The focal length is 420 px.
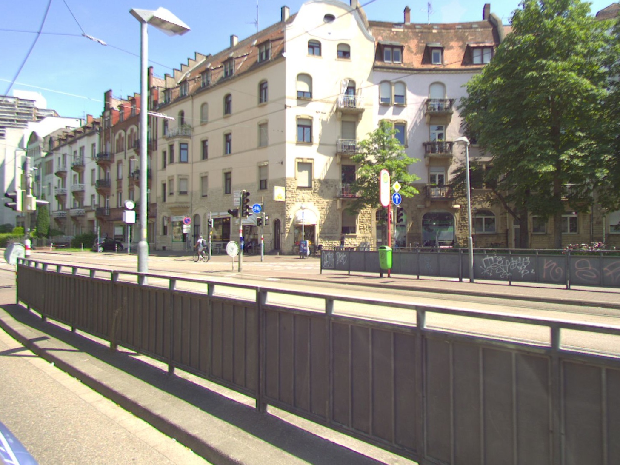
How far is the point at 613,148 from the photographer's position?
58.6 feet

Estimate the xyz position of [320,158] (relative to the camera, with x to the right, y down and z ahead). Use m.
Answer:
(0.83, -5.75, 33.68)

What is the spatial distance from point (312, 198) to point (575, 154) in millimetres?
19493

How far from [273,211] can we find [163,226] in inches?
732

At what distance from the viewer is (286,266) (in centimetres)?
2837

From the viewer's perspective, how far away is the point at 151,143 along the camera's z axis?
160 feet

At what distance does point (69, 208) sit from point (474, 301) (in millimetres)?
70797

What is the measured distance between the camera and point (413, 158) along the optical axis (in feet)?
114

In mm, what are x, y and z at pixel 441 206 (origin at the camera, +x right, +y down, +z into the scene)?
(10834, -2104, 34437)

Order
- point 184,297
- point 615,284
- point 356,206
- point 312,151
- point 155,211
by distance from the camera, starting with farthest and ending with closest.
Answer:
1. point 155,211
2. point 312,151
3. point 356,206
4. point 184,297
5. point 615,284

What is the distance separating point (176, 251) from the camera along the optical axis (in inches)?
1733

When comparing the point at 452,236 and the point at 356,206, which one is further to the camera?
the point at 452,236

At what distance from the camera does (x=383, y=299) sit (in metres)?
11.1

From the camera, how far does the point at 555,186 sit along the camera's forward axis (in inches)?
787

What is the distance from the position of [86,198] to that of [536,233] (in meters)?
57.7

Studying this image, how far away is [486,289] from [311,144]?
24011 millimetres

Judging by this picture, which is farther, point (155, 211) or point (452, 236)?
point (155, 211)

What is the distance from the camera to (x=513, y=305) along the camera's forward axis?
934 cm

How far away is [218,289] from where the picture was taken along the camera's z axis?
14.2 m

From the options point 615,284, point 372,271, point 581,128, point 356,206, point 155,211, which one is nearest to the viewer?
point 615,284

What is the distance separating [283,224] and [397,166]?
9.65 metres

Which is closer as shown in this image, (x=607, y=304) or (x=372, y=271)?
(x=607, y=304)

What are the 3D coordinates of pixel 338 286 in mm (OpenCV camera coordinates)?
(915, 1649, 13384)
